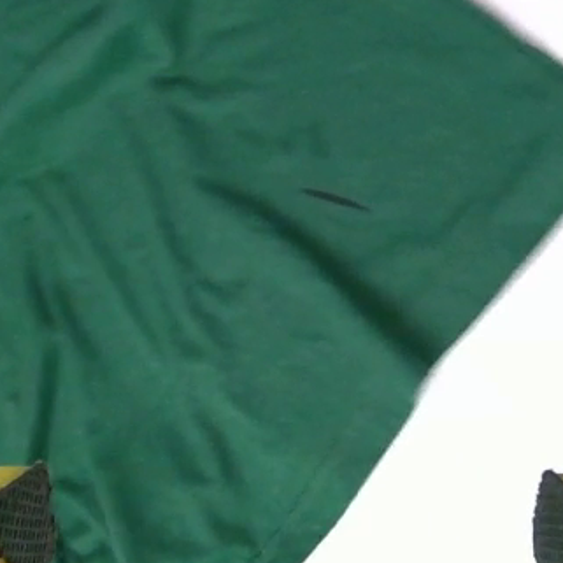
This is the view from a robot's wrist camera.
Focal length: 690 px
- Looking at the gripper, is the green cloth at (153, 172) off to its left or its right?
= left
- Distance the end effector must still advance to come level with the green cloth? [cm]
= 26.5
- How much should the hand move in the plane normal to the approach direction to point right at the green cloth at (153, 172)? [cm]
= left: 7.1 and down: 4.8
